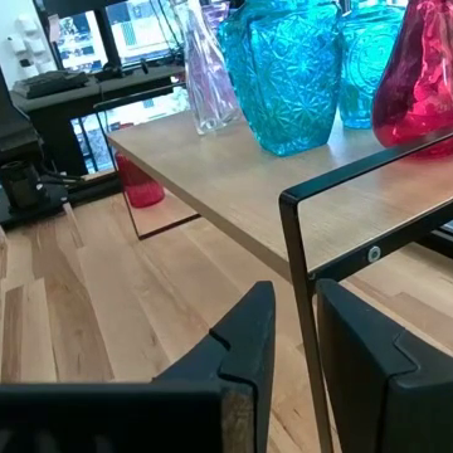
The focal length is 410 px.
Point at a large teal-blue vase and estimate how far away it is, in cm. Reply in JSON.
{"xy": [278, 35], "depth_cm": 25.5}
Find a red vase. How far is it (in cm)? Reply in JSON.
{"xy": [434, 92], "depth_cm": 22.7}
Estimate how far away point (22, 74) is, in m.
2.735
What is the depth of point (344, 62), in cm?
29.9
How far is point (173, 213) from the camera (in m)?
0.613
